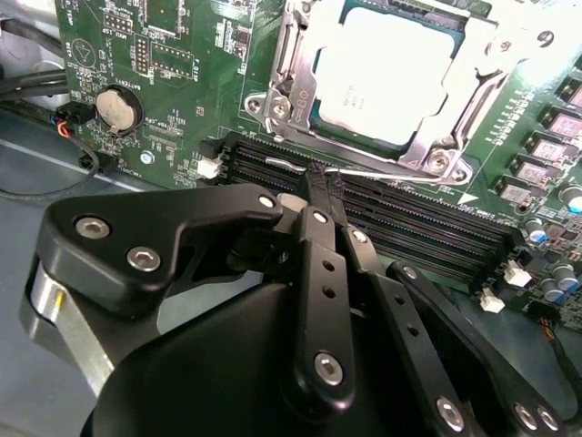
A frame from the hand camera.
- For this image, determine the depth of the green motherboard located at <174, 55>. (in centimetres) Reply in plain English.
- Relative to the camera, the green motherboard located at <174, 55> sits at a depth of 15.6 centimetres.
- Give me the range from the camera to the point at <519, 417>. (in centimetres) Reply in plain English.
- The point at <519, 417> lies at roughly 7.4 centimetres from the camera.
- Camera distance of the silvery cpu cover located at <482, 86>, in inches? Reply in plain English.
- The distance from the camera to the silvery cpu cover located at <482, 86> is 5.1 inches.
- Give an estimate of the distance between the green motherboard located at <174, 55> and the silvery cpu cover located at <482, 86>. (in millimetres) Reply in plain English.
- The distance of the green motherboard located at <174, 55> from the silvery cpu cover located at <482, 86> is about 125 millimetres.
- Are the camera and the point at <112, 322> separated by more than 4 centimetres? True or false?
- true
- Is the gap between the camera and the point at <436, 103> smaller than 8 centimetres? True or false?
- false
